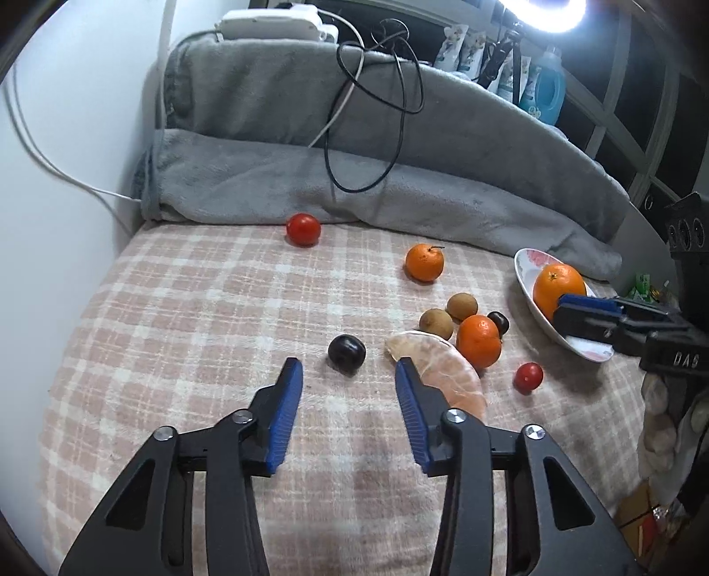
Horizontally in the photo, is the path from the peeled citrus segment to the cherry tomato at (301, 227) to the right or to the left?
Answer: left
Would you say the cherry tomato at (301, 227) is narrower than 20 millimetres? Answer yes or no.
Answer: no
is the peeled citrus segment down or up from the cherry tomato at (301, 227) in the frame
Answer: down
